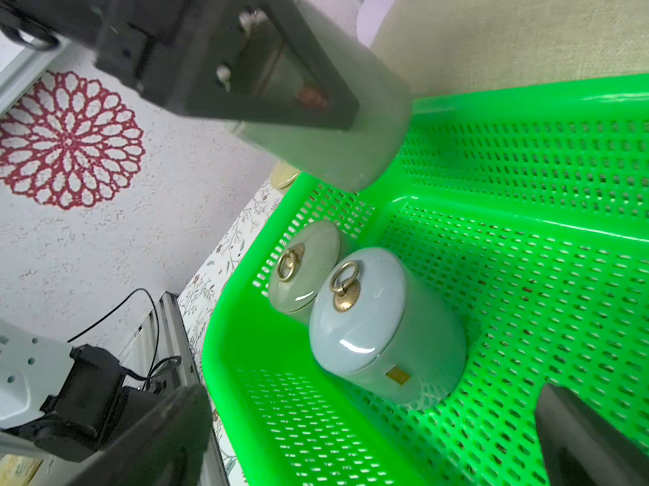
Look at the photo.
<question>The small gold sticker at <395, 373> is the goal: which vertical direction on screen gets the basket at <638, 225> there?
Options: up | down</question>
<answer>down</answer>
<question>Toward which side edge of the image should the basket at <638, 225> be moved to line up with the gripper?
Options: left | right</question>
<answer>left</answer>
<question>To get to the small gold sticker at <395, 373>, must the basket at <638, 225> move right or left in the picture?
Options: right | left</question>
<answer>left</answer>
